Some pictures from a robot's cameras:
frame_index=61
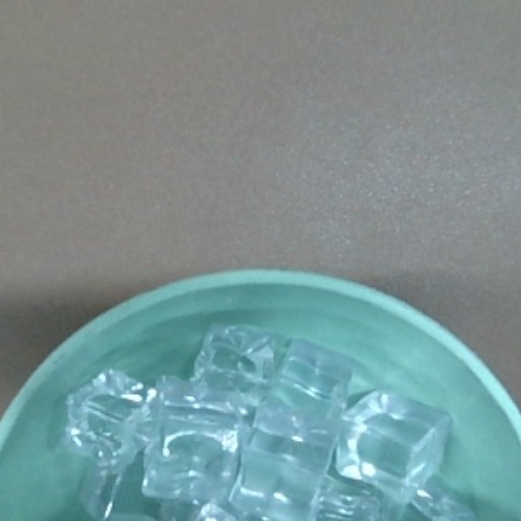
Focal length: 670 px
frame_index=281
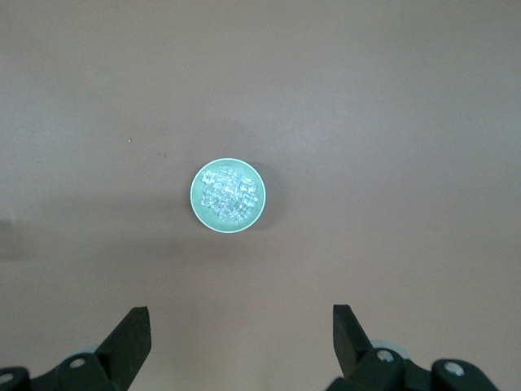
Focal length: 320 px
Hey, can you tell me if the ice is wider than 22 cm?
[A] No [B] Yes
A
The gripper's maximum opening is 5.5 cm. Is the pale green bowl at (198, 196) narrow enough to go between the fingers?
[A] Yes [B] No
B
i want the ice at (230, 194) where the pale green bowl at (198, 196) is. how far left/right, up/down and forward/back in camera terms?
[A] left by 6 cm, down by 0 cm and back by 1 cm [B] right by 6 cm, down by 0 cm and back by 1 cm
A
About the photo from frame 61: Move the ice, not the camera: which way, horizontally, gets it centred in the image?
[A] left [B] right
A
